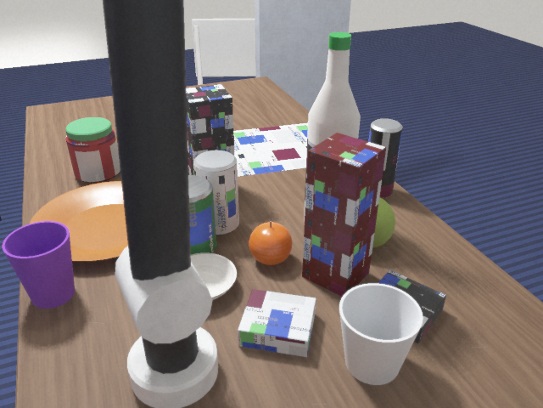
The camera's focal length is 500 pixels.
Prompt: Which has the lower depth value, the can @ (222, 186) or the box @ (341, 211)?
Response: the box

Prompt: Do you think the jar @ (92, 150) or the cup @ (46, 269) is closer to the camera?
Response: the cup

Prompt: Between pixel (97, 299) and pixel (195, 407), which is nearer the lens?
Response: pixel (195, 407)

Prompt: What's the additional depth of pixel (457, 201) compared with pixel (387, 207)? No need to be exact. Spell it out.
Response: one thousand nine hundred thirty-four millimetres

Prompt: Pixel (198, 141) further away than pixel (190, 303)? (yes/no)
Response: yes

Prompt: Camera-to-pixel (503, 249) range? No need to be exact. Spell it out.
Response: two thousand three hundred twenty-two millimetres

